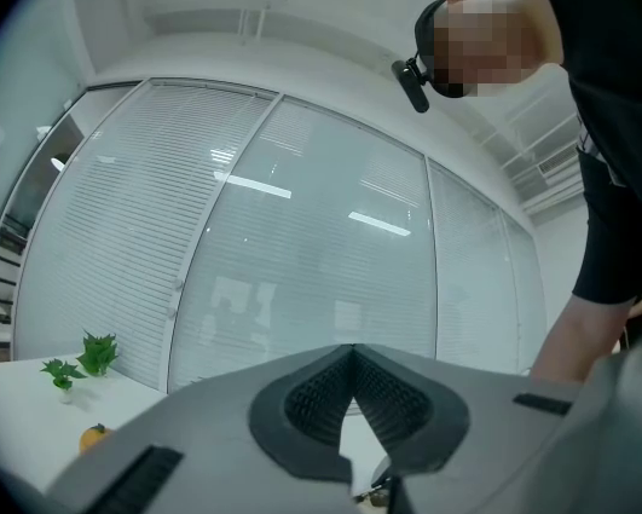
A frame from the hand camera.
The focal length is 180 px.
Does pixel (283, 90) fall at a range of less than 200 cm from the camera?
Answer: Yes
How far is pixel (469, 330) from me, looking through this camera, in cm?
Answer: 81.0 cm
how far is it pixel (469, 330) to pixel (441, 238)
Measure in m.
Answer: 0.579 m
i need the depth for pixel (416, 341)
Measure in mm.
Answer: 717 mm
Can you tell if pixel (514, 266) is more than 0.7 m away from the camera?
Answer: Yes
